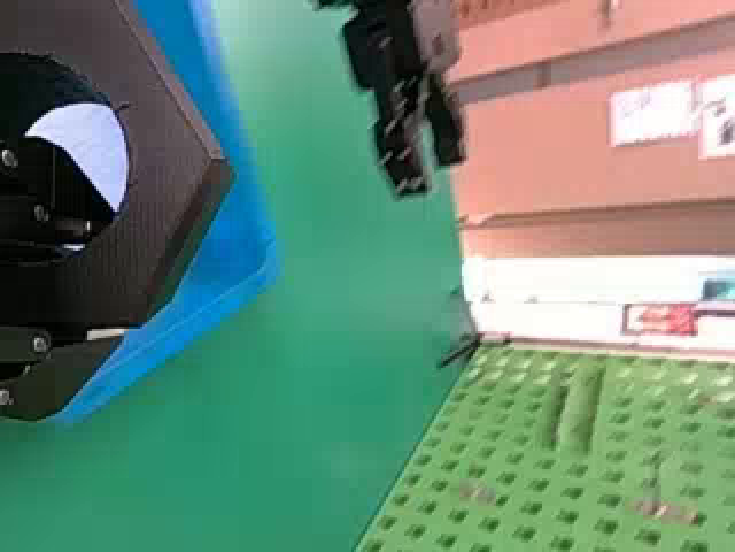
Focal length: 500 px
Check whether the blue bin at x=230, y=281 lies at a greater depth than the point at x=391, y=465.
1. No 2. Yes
1
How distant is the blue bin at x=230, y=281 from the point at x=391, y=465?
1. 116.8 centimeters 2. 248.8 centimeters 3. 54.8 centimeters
3
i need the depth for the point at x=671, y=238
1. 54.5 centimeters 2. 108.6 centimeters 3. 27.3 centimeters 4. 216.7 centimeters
4
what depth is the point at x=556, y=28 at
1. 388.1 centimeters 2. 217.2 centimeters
2
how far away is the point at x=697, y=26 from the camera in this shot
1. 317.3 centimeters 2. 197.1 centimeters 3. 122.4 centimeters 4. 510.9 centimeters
2
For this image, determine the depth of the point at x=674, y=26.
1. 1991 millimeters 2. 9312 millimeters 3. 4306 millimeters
1
